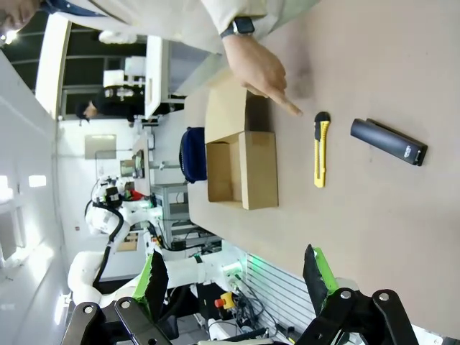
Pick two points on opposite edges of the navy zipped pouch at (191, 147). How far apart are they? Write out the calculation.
True size ≈ 20.9 cm
Opposite edges: (190, 127), (193, 182)
Size in pixels = √((193 − 190)² + (182 − 127)²) = 55 px
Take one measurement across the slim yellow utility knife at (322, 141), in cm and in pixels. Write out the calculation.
True size ≈ 14.7 cm
Opposite edges: (322, 111), (322, 187)
Size in pixels = 187 − 111 = 76 px
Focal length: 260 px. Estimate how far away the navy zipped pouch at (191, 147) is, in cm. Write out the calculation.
Depth = focal length × true size ÷ size in pixels = 260 × 20.9 ÷ 55 = 98.8 cm
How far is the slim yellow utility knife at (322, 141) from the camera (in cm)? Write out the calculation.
Depth = focal length × true size ÷ size in pixels = 260 × 14.7 ÷ 76 = 50.3 cm
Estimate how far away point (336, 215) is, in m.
0.469
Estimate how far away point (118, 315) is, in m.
0.085
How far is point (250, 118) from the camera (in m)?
0.723
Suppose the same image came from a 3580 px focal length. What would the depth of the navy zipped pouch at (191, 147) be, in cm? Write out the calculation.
Depth = focal length × true size ÷ size in pixels = 3580 × 20.9 ÷ 55 = 1360.4 cm
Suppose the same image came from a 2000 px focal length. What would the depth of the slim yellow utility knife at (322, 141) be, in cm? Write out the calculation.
Depth = focal length × true size ÷ size in pixels = 2000 × 14.7 ÷ 76 = 386.8 cm
